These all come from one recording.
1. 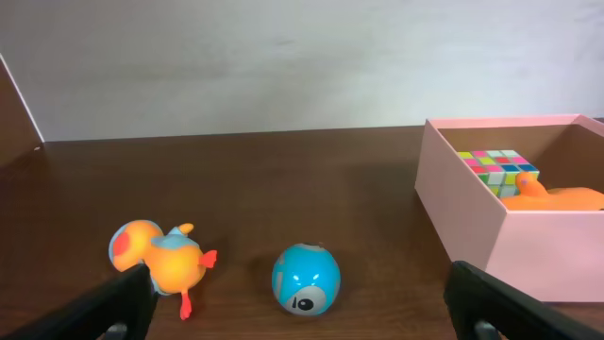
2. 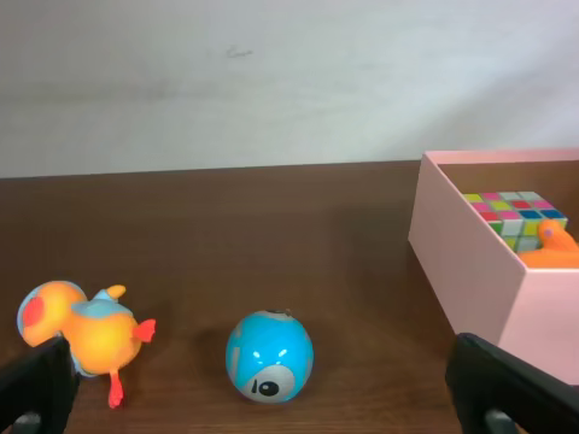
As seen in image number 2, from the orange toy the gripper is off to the right.
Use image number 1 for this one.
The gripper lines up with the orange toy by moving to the left.
